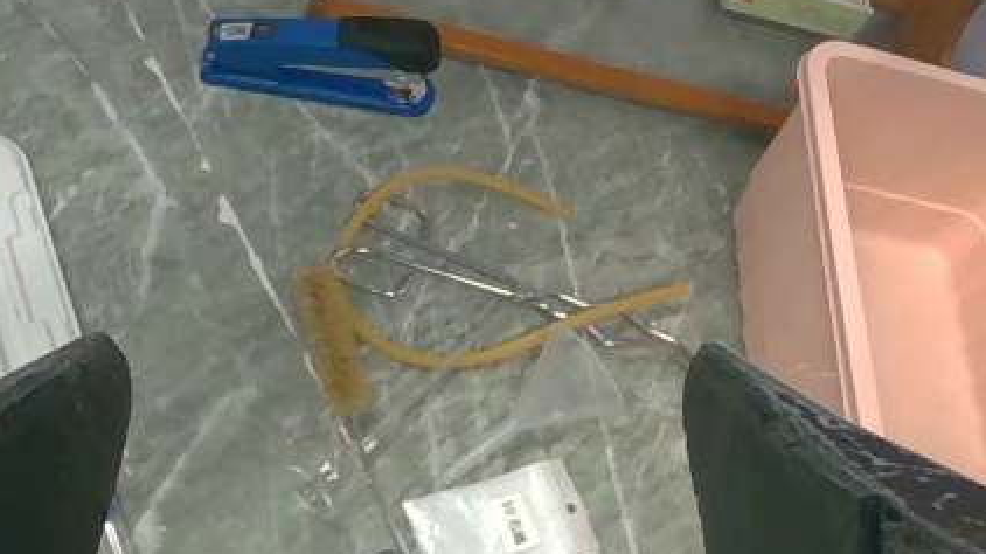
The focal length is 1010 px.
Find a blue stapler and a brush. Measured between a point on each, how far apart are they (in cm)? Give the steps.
Blue stapler: at (353, 64), depth ≈ 63.8 cm
Brush: at (325, 300), depth ≈ 55.8 cm
Difference in the image plane ≈ 14.4 cm
Depth difference = 63.8 − 55.8 = 8.0 cm
Total distance = √(difference in the image plane² + depth difference²) = √(14.4² + 8.0²) = 16.5 cm
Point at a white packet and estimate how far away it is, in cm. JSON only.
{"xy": [505, 527], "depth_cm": 53.7}
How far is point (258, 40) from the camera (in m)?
0.63
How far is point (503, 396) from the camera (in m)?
0.58
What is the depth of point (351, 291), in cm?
59.6
